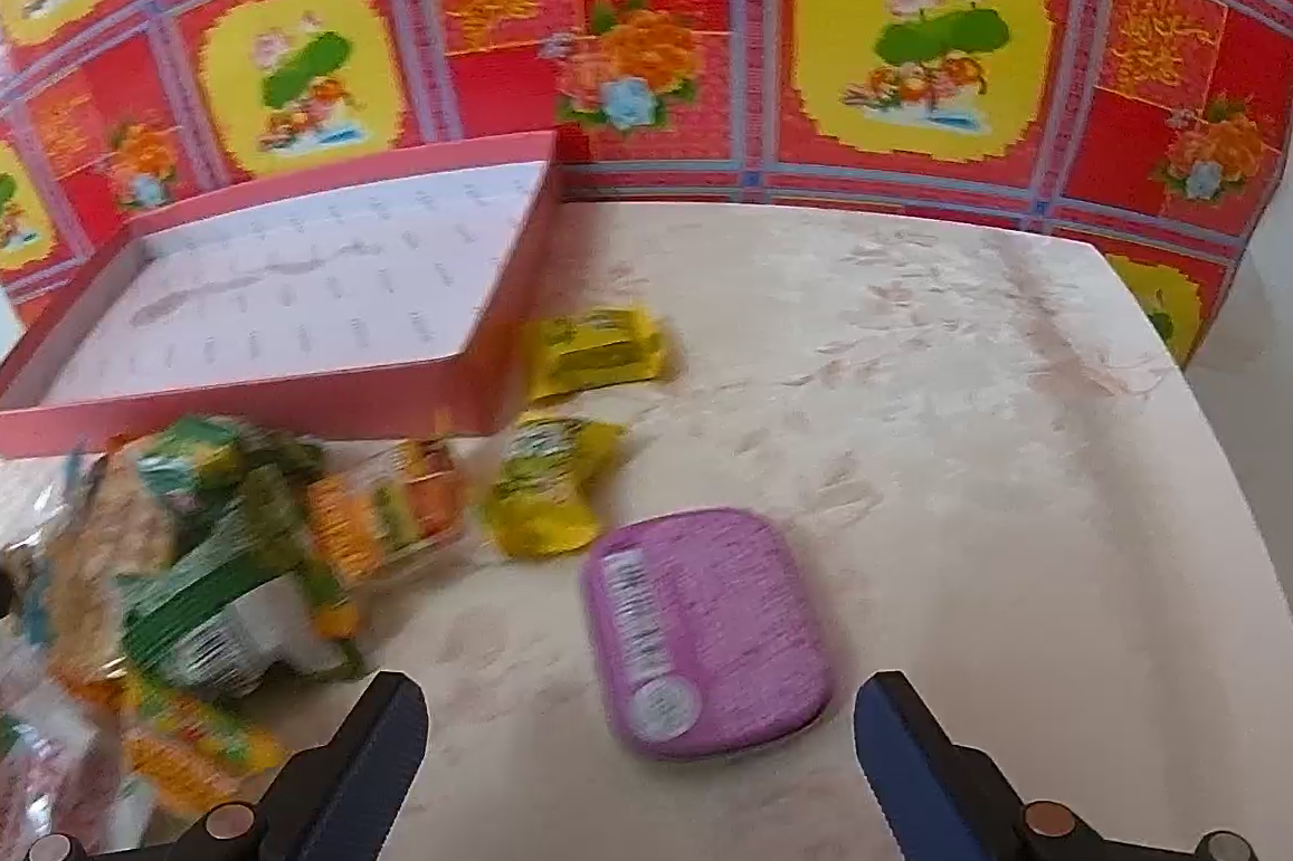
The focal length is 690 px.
Question: What's the 3D distance the purple tin at (709, 632) to the shallow pink box at (273, 409) in mm?
Answer: 152 millimeters

Question: Can you estimate how wide the purple tin at (709, 632) actually is in mm?
Answer: 48 millimeters

Question: Which one is more in the foreground, the shallow pink box at (273, 409) or the purple tin at (709, 632)?
Answer: the purple tin

